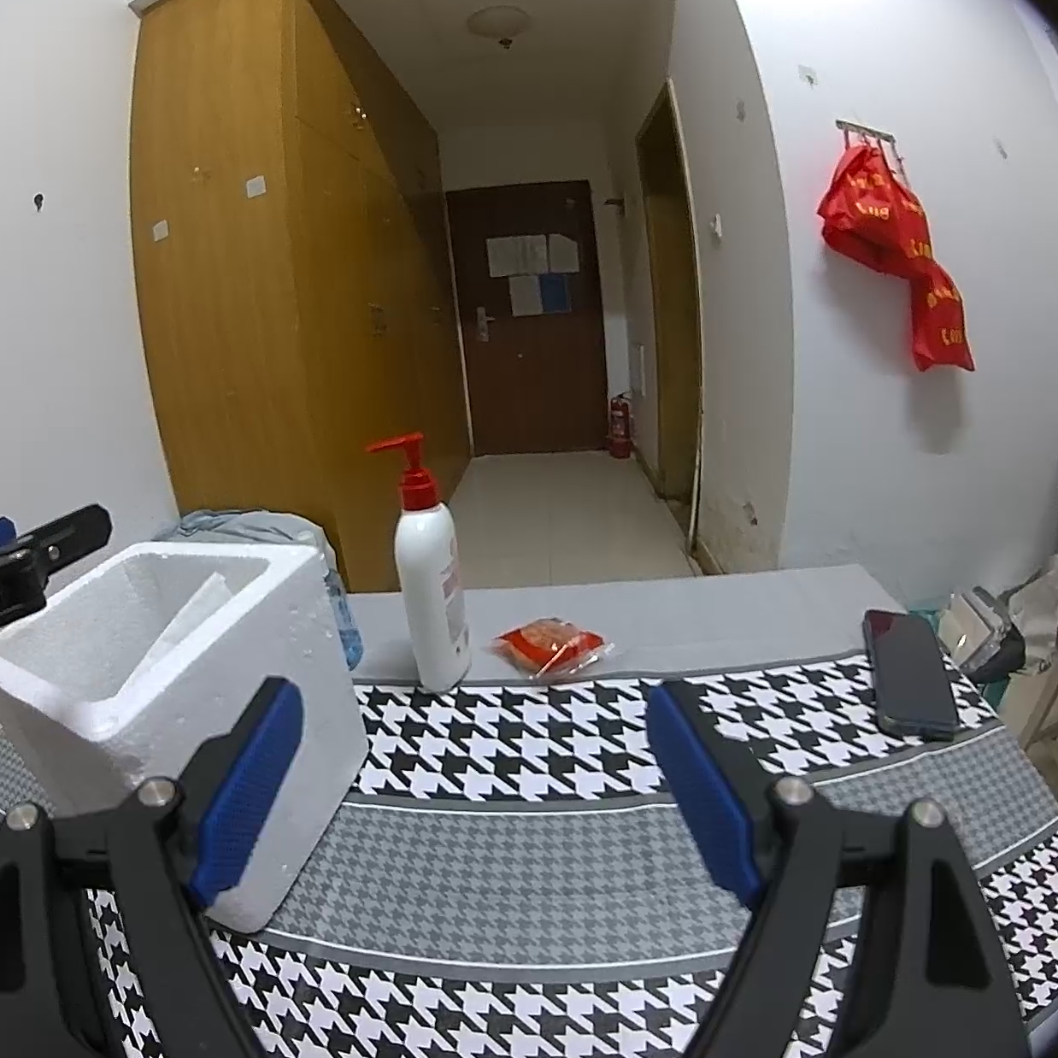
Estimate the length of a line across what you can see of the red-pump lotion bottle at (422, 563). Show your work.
Physical size ≈ 4.6 cm
Edges: (396, 569), (457, 556)
Size in the image = √((457 − 396)² + (569 − 556)²) = 62 px
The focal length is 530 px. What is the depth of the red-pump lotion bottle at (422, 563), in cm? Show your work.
Distance = focal length × physical size / size in the image = 530 × 4.6 / 62 = 39.3 cm
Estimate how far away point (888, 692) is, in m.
0.298
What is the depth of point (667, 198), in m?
2.093
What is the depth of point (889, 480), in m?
1.104
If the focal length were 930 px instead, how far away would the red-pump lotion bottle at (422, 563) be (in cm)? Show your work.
Distance = focal length × physical size / size in the image = 930 × 4.6 / 62 = 69.0 cm
